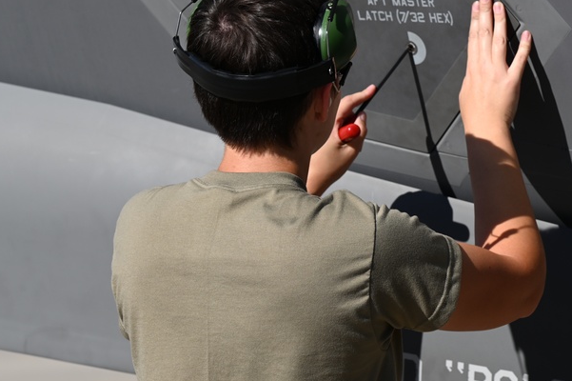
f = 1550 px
How far off is the red-handled hex tool from whoever took this picture (meters)? Return JSON.
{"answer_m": 2.0}
Say how far the red-handled hex tool at (350, 125) is from the green ear cup at (337, 32). (in meters) Return JSON.
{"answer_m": 0.3}
What distance separates the ear protection headset from the camera (meters)? Return JSON.
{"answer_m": 1.6}
